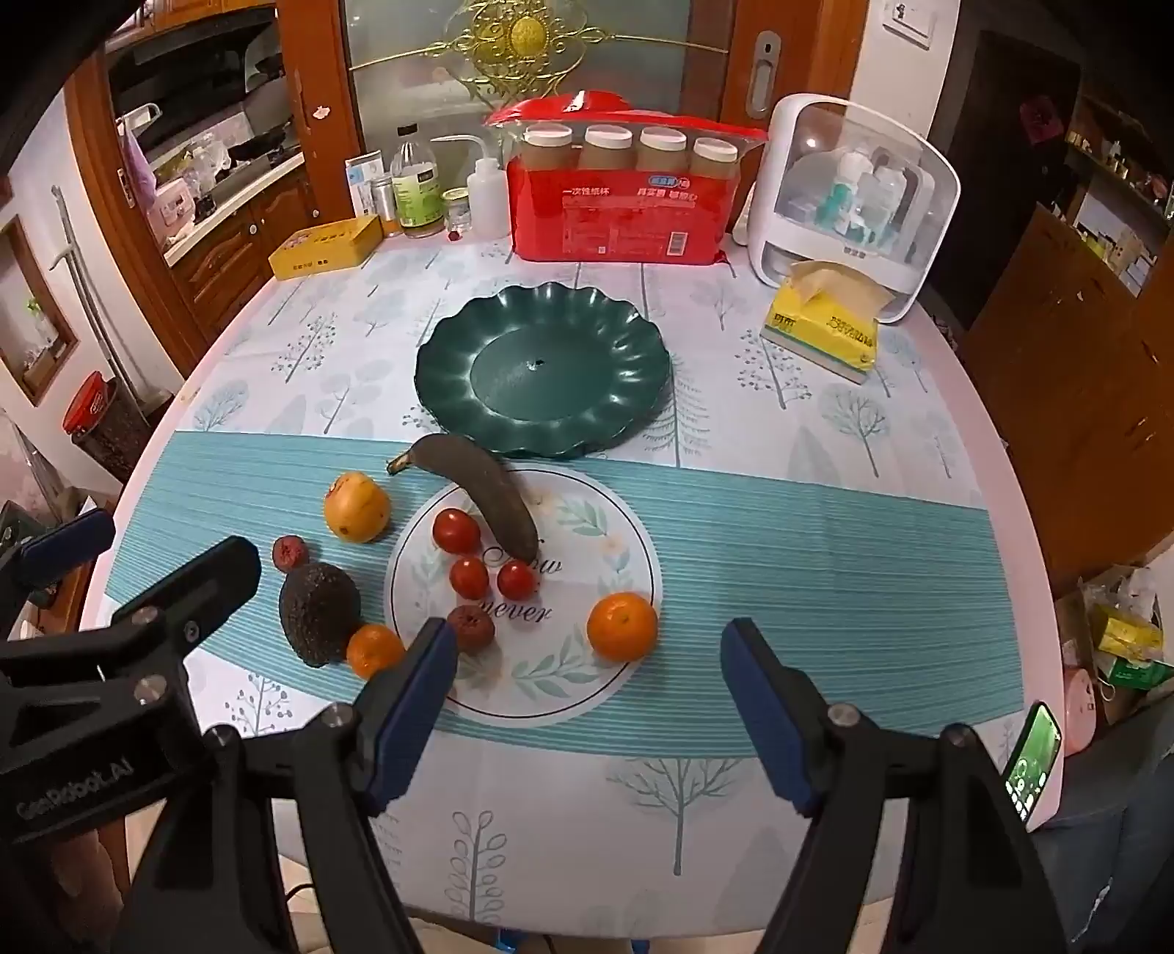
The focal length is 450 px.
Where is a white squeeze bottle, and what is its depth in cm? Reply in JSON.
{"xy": [486, 183], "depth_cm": 50.7}
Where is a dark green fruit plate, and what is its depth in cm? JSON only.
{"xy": [552, 369], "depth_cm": 42.1}
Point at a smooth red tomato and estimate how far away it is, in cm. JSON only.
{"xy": [454, 531], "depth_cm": 30.9}
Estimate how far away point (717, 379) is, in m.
0.432
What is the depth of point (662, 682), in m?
0.284
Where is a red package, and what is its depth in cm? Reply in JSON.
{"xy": [569, 213], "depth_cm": 46.8}
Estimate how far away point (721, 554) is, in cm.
33.4
